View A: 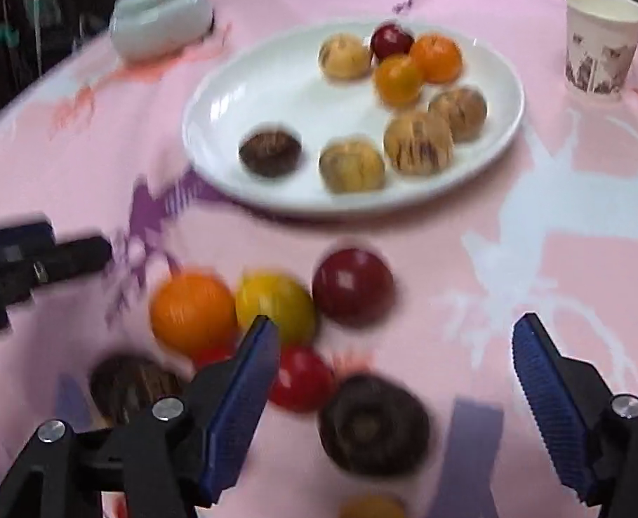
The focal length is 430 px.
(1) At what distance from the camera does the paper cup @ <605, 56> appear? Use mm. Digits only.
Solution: 249
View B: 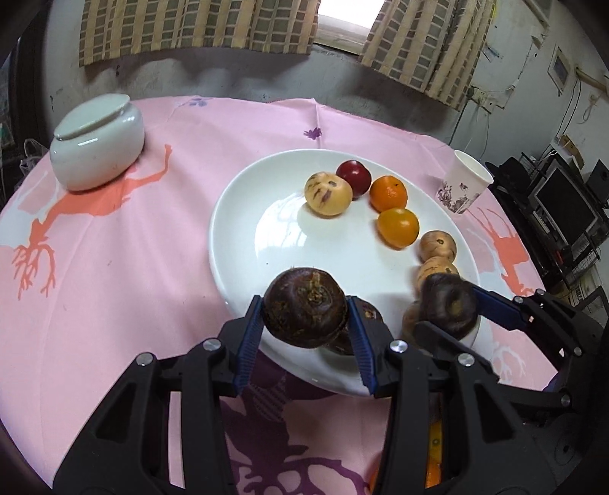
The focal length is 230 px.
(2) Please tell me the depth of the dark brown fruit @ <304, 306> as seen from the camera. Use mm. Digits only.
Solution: 101
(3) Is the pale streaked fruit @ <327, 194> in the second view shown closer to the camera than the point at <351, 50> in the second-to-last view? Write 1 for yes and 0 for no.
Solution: 1
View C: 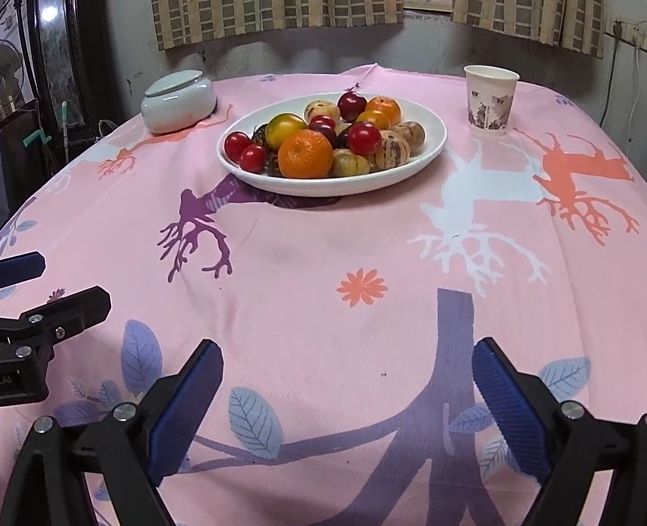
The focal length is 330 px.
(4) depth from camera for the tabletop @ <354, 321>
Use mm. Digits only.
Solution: 201
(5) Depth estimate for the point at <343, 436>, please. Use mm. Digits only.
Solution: 153
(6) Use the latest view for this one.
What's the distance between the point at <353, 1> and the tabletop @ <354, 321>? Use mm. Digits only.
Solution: 941
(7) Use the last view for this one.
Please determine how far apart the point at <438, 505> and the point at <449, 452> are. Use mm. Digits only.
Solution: 29
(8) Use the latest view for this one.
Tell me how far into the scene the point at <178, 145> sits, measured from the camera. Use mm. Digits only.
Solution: 427
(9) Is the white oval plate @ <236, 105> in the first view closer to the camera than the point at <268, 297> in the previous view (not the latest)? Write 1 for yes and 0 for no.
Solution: 0
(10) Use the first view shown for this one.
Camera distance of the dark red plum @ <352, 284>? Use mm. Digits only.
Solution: 199
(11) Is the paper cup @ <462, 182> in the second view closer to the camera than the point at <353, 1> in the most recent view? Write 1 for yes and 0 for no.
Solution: 1
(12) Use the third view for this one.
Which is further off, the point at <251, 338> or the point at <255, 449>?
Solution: point at <251, 338>
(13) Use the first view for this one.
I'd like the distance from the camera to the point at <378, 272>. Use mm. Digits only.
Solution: 201
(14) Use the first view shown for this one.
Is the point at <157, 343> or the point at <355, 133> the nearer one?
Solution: point at <157, 343>
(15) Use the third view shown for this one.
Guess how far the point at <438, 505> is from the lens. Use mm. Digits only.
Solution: 118
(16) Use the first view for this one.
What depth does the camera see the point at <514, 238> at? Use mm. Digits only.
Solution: 227
